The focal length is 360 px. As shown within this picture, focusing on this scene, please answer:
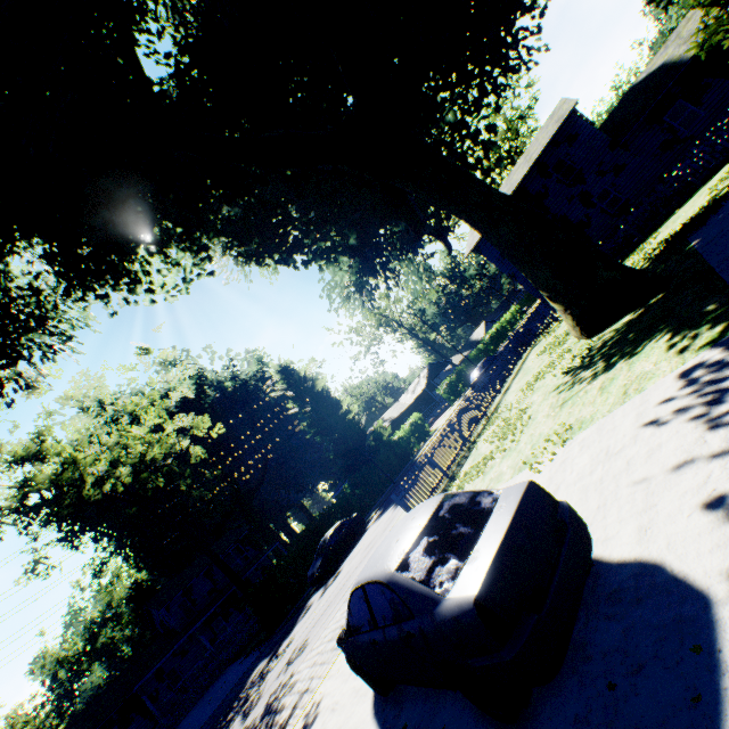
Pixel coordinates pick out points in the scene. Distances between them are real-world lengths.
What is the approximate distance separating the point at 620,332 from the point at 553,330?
11.3 meters

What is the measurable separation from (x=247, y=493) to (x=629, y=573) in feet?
196

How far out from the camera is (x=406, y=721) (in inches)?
184

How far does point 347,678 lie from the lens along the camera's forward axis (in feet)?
24.0

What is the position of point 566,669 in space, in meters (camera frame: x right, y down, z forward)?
(1.82, 2.75, 3.29)

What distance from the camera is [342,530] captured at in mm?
22812

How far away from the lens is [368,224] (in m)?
20.0

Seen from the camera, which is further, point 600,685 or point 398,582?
point 398,582

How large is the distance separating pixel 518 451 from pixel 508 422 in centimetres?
374

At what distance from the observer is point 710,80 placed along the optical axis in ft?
63.9

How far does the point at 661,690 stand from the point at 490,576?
1.23 metres

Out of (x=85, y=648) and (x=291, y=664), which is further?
(x=85, y=648)

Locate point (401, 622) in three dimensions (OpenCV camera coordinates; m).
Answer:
(0.41, 2.83, 4.00)

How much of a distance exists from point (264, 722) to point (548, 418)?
424 inches

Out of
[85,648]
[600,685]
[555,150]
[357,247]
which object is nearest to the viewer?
[600,685]

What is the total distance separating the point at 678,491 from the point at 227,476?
54.8 m

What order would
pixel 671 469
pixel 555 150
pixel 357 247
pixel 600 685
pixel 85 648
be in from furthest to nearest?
pixel 85 648 > pixel 555 150 > pixel 357 247 > pixel 671 469 > pixel 600 685

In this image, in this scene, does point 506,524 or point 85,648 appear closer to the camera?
point 506,524

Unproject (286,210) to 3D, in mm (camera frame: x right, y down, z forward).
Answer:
(-2866, -5670, 13391)

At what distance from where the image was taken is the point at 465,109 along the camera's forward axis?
18734 mm

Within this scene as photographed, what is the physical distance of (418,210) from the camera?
19.0m

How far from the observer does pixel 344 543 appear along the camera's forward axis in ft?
72.8

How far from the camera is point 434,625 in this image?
3.46m
